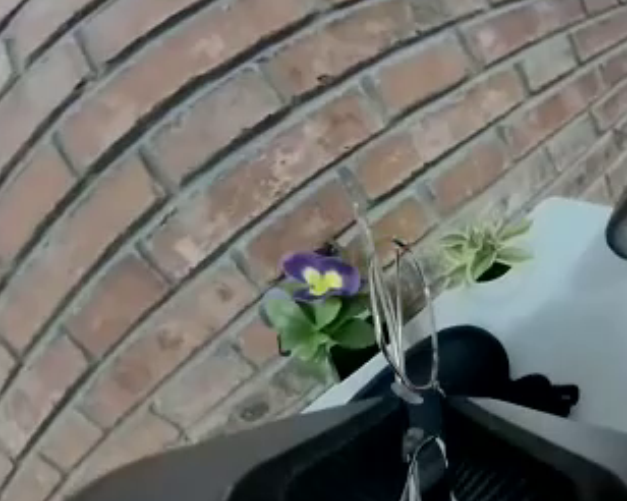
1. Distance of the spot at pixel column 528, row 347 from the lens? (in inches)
About 8.1 inches from the camera.
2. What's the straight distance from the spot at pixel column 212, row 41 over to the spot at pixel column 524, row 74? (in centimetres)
Roughly 33.2 centimetres.
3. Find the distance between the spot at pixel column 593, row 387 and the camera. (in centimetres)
Depth: 14.4 centimetres.
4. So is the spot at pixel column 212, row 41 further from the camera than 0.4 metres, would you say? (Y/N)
N
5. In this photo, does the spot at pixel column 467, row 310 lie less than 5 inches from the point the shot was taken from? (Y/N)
N
